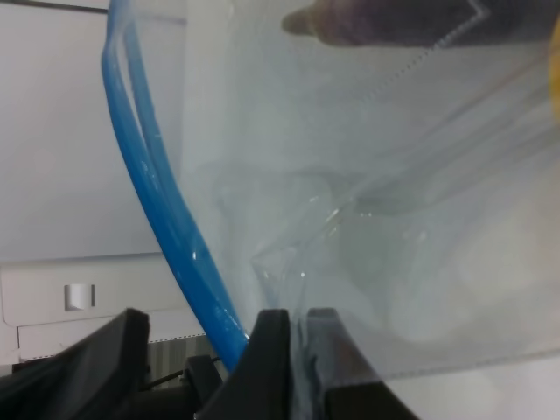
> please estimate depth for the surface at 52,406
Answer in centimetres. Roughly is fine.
Approx. 8 centimetres.
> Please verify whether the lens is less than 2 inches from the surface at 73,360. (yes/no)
No.
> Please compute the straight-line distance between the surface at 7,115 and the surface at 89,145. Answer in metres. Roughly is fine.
Approx. 0.12 metres.
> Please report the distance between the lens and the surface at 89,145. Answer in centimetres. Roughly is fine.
Approx. 87 centimetres.
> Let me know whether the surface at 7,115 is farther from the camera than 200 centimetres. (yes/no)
No.
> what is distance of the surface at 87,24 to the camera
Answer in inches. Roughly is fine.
Approx. 31 inches.
